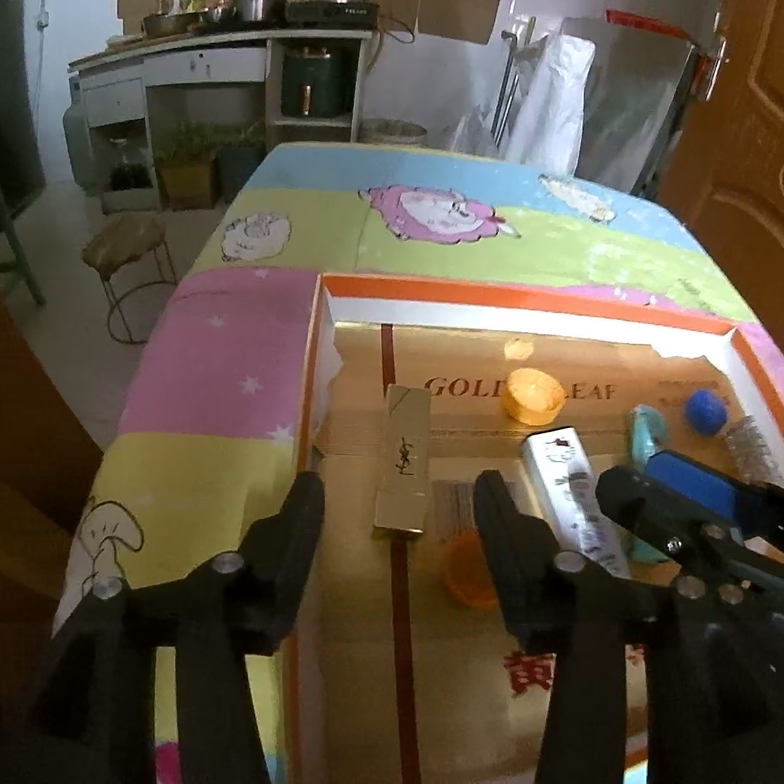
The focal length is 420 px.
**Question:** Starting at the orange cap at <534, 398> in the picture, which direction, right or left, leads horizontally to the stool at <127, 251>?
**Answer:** Left

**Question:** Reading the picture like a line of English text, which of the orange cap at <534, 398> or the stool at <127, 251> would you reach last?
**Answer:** The orange cap

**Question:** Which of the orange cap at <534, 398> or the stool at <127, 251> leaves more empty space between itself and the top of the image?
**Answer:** The orange cap

